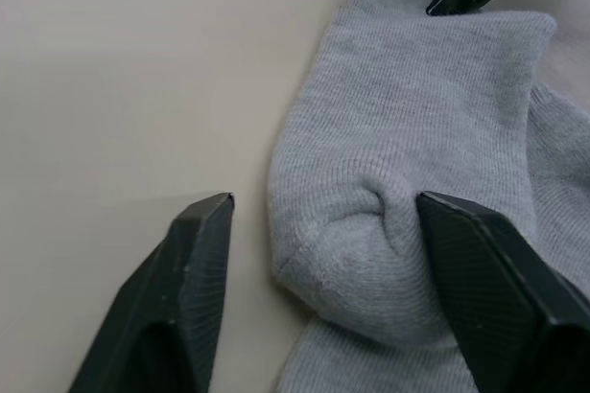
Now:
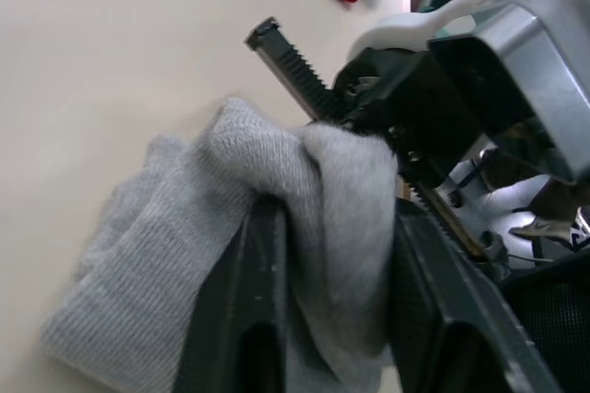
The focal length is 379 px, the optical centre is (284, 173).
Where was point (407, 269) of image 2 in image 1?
on the gripper
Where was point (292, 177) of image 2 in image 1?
moved
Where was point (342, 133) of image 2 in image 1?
moved
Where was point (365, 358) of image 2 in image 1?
on the gripper
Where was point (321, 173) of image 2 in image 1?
moved
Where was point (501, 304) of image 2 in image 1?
on the gripper
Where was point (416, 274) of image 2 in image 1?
on the gripper
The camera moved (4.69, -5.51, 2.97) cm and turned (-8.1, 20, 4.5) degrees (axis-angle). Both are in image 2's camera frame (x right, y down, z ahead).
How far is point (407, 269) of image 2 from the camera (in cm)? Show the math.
Match in image 1: it moves with the camera, so can't triangulate
Estimated depth ≈ 6.5 cm
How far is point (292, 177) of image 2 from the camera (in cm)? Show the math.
Match in image 1: it moved, so can't triangulate
Estimated depth ≈ 7.7 cm
